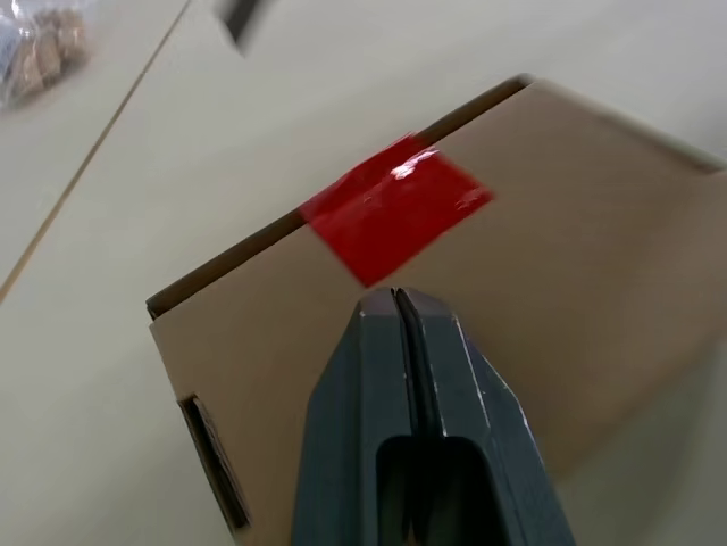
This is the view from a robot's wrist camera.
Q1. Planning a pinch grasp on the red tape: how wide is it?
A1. About 1.7 inches

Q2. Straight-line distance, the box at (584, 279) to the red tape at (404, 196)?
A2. About 2.0 inches

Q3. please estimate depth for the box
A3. About 4.1 inches

